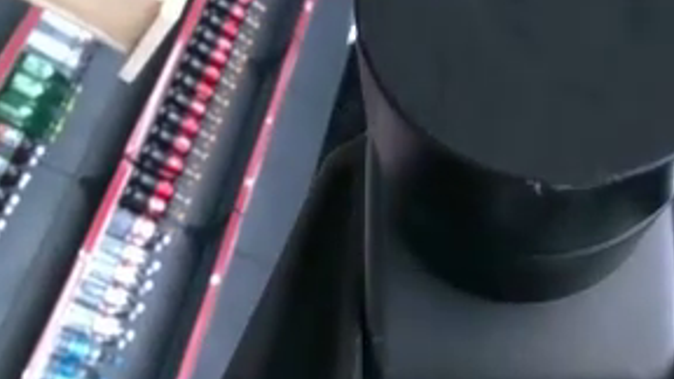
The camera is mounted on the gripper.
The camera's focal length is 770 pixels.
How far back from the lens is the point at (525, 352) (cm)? 8.2 centimeters
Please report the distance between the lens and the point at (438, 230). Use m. 0.072 meters
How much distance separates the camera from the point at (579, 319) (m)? 0.082 meters
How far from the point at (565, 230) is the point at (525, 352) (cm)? 2.4 centimeters
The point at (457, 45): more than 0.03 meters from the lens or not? yes
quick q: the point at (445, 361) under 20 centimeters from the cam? yes
